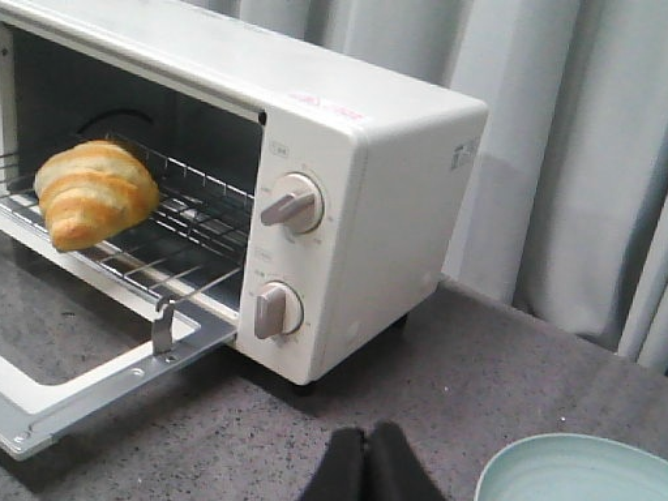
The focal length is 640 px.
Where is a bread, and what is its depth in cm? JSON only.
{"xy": [97, 192], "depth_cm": 44.1}
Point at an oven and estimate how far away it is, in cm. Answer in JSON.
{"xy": [308, 166], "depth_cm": 37.5}
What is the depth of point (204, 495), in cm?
37.4
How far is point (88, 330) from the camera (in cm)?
48.3
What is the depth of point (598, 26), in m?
0.577
